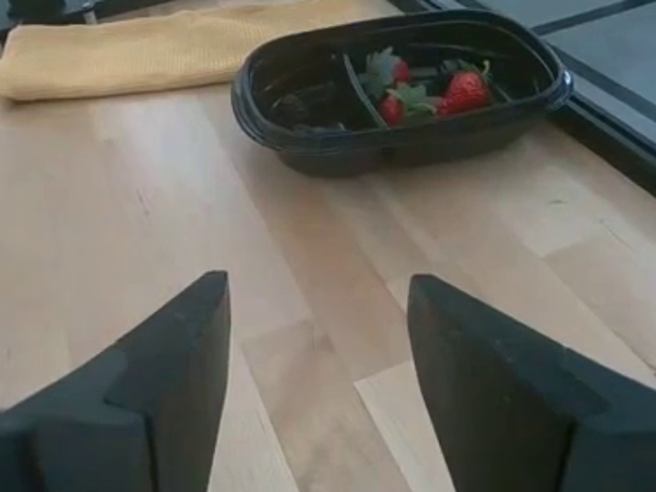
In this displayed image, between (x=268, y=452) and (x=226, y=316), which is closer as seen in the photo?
(x=226, y=316)

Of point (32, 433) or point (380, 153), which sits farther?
point (380, 153)

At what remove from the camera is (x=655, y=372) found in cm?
29.9

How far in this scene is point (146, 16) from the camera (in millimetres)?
606

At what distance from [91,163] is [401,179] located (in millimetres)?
241

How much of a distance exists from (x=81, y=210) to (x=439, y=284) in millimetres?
354

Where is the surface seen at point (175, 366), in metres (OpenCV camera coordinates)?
(-0.019, 0.015, 0.069)

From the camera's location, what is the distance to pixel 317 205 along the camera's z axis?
393 mm

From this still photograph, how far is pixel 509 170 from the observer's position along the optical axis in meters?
0.412

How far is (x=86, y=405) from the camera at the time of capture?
0.059 m

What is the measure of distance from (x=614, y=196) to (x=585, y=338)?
0.405 feet

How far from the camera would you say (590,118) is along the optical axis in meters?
0.422

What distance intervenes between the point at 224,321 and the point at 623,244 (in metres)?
0.329

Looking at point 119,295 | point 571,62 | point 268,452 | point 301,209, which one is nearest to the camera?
point 268,452

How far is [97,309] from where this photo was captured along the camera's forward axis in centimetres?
33.3

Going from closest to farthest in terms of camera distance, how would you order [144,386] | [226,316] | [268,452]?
[144,386] < [226,316] < [268,452]

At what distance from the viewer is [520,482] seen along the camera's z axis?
0.240 ft

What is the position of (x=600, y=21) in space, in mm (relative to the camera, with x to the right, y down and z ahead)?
(1052, -872, 2265)

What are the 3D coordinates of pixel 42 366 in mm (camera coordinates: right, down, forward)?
(-160, 68, 305)

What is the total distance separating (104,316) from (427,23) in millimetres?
346

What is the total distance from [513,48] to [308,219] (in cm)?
22.5

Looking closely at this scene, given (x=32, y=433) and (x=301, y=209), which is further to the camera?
(x=301, y=209)

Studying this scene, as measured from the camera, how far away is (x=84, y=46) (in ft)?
1.750
